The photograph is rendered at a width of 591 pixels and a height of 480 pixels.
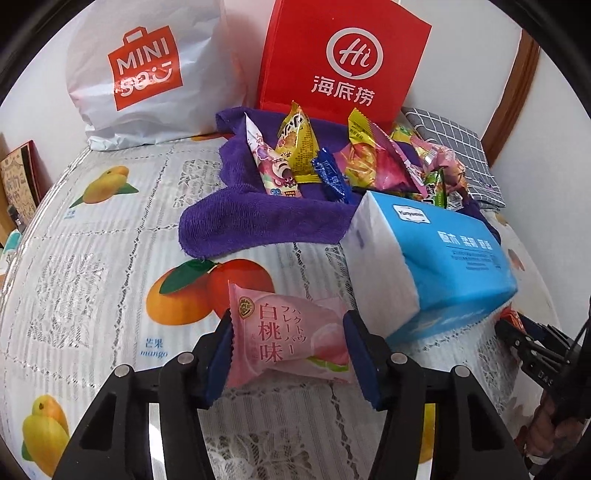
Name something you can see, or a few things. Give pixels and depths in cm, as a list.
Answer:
- fruit-print counter (111,240): 13.6 cm
- pink peach-flavour snack packet (292,342): 10.3 cm

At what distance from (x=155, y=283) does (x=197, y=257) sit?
34 mm

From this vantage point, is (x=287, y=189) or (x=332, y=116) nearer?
(x=287, y=189)

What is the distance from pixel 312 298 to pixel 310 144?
0.483 feet

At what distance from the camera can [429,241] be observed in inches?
4.54

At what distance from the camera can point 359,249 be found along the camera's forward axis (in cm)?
14.9

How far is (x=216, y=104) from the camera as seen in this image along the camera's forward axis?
0.229 m

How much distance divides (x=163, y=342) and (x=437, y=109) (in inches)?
26.05

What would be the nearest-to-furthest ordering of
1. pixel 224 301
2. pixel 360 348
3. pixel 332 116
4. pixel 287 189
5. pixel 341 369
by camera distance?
1. pixel 360 348
2. pixel 341 369
3. pixel 224 301
4. pixel 287 189
5. pixel 332 116

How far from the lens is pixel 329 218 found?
15.9 centimetres

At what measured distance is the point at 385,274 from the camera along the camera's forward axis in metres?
0.118

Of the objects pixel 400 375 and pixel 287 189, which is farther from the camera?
pixel 287 189

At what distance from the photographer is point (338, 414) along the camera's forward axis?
102mm

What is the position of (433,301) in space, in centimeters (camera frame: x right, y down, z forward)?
(6.9, 2.2, 9.4)

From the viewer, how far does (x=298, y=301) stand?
0.118m

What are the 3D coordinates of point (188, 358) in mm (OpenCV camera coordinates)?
(-38, 37, 71)

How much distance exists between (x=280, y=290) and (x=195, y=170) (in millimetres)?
153

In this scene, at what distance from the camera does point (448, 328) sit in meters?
0.139
